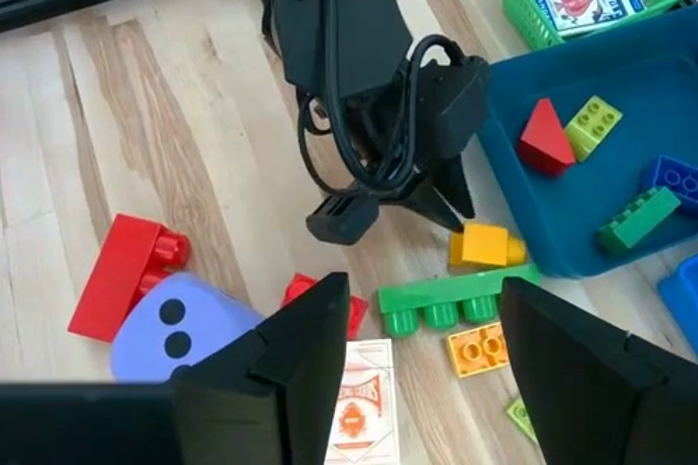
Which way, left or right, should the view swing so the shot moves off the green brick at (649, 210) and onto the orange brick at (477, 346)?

left

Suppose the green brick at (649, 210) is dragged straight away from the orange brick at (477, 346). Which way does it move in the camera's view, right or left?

right

